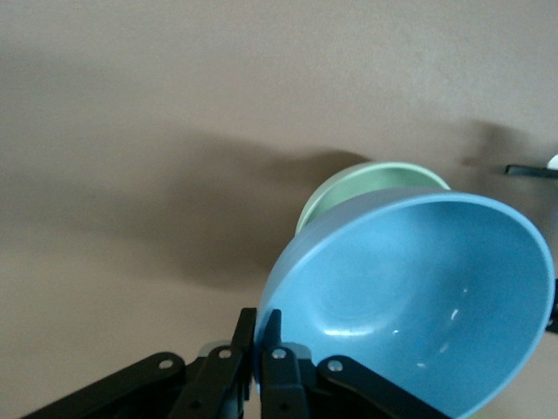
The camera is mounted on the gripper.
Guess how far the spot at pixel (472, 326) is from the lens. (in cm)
17
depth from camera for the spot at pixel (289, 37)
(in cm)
24
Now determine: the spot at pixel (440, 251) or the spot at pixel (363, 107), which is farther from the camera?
spot at pixel (363, 107)
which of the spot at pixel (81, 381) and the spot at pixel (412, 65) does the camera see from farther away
spot at pixel (81, 381)
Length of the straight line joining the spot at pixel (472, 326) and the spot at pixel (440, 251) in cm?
4
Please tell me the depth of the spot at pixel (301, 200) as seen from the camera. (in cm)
29
